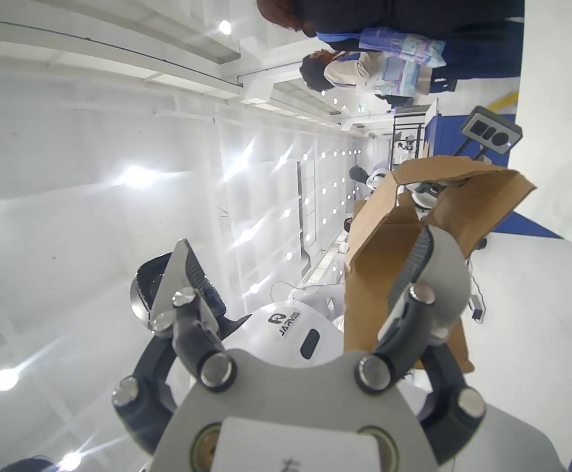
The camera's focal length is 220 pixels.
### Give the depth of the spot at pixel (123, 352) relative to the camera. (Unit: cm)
The distance from the camera to the spot at pixel (123, 352) is 320.3 cm.

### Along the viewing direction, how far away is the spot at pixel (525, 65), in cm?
Along the camera's viewing axis, the spot at pixel (525, 65) is 53.1 cm out.

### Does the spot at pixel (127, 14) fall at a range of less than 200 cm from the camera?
no

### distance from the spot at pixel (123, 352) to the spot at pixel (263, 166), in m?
The straight-line distance between the spot at pixel (123, 352) and the spot at pixel (263, 166) is 4.801 m.

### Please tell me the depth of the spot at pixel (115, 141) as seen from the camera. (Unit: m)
The camera sees the spot at pixel (115, 141) at a depth of 3.152 m.

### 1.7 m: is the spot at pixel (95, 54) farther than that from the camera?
yes

